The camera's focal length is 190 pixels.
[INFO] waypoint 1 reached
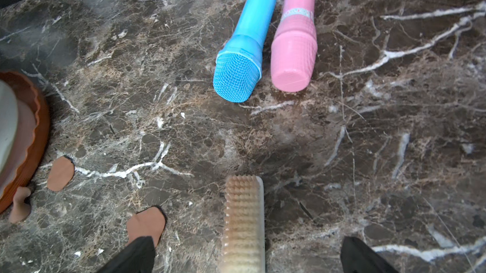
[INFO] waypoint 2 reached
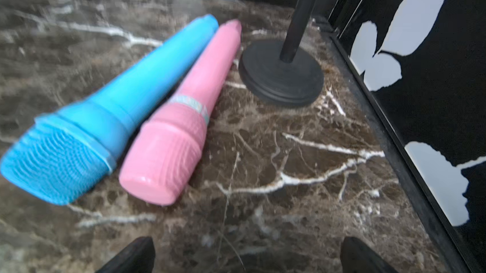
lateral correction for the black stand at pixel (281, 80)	right
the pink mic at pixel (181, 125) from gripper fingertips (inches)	3.2
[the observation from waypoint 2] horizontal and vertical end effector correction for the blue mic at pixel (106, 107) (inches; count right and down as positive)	-3.8, -1.8
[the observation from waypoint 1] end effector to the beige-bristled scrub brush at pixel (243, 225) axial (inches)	2.6
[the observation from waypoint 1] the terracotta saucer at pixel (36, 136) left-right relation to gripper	left
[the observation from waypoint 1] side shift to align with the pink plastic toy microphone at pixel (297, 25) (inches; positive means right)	1.9
